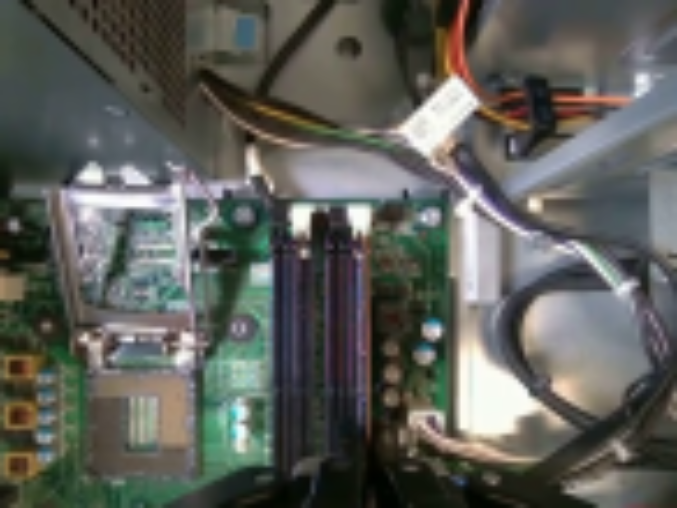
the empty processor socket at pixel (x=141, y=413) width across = 4 centimeters.
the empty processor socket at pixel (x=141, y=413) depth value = 18 centimeters.
